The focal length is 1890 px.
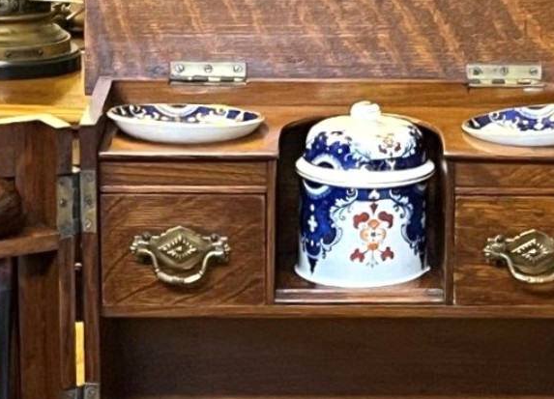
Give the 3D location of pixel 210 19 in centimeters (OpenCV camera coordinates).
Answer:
(-7, -18, 192)

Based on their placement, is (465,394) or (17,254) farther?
(465,394)

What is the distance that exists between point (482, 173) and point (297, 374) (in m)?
0.38

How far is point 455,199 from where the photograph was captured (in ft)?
5.60

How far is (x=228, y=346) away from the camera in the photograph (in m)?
1.96

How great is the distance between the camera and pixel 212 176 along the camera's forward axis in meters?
1.71

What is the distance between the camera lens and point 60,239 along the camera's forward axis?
167 cm

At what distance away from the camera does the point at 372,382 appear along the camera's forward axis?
1.98 metres

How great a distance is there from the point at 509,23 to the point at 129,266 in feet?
1.60

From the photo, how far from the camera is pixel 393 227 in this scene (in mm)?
1765

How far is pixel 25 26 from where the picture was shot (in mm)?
3087

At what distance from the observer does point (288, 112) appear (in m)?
1.89

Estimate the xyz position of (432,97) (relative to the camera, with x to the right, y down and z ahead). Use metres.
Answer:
(0.16, -0.10, 1.92)

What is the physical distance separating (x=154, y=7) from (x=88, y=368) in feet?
1.30

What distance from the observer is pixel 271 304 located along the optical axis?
5.63ft

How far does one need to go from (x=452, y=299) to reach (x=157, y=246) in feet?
0.89

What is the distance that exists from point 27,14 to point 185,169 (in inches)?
57.4

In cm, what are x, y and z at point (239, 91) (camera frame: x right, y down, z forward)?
(-4, -11, 192)

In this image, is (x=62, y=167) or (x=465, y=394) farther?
(x=465, y=394)

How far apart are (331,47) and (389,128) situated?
17 centimetres
